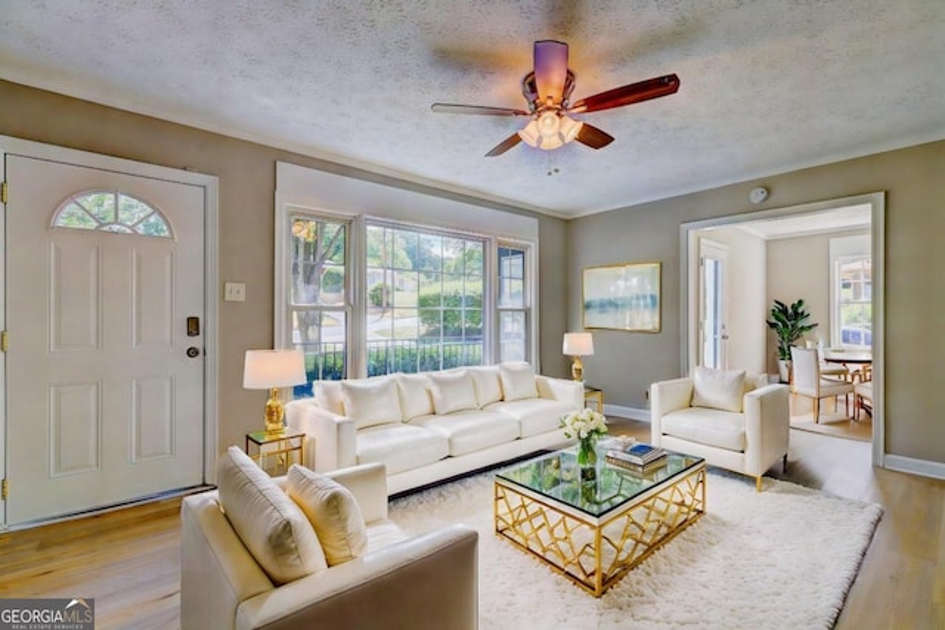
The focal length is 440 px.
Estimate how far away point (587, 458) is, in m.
2.46
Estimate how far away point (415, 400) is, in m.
3.49
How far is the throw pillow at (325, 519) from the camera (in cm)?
131.2
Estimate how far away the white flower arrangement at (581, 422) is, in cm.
243.9
